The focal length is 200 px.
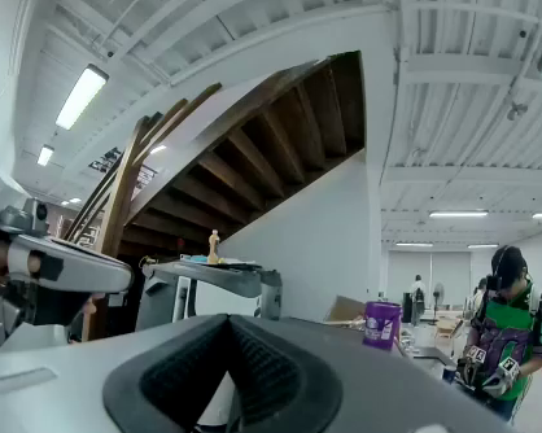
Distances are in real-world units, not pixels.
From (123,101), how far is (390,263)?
7278 mm

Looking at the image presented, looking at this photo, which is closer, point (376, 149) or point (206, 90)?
point (206, 90)

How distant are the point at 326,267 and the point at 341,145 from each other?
1272 millimetres

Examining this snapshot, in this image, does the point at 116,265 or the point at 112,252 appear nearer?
the point at 116,265

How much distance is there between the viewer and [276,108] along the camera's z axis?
1366 mm

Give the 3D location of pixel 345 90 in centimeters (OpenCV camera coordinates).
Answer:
(65.7, -104.2, 147.8)

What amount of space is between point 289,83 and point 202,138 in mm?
681

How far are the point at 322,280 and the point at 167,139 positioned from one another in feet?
6.810

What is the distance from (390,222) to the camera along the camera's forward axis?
15.111 ft

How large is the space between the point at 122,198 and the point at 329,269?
2103mm

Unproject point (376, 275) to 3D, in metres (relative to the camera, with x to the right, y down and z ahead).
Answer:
(1.325, 0.715, 2.318)

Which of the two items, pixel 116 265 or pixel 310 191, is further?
pixel 310 191

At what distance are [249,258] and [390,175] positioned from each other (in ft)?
7.342

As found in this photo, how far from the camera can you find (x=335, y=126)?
172.3cm

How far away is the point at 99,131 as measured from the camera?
6.592 feet

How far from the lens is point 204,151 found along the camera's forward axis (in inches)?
48.47

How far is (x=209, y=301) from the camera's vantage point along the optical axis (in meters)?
0.887

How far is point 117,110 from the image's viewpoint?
1.725 metres

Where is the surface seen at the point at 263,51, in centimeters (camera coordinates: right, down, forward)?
(-0.1, -104.9, 104.0)

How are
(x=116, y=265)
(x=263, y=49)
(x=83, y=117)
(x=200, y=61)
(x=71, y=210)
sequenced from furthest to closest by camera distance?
(x=71, y=210)
(x=83, y=117)
(x=200, y=61)
(x=263, y=49)
(x=116, y=265)

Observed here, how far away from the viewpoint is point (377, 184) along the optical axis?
2662mm

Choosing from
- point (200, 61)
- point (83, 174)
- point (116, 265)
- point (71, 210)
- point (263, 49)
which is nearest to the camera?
point (116, 265)

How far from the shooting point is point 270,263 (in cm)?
220.7
